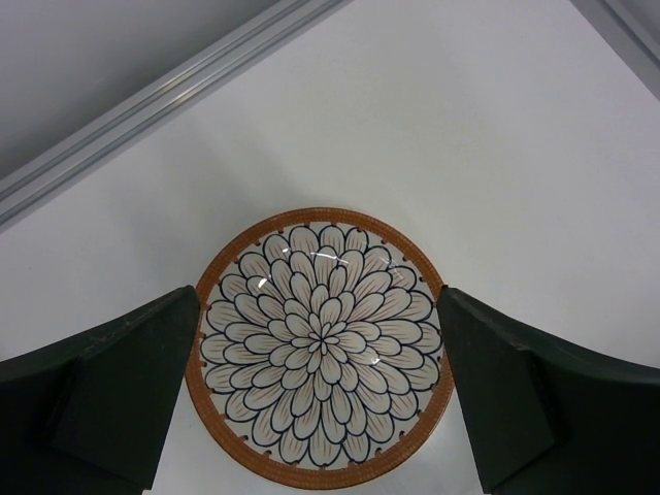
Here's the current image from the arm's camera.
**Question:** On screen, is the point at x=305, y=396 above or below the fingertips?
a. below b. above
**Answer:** a

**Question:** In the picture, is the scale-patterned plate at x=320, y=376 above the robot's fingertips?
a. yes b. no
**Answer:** b

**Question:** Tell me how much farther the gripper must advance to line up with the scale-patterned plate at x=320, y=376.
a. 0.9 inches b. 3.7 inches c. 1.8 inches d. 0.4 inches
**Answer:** c

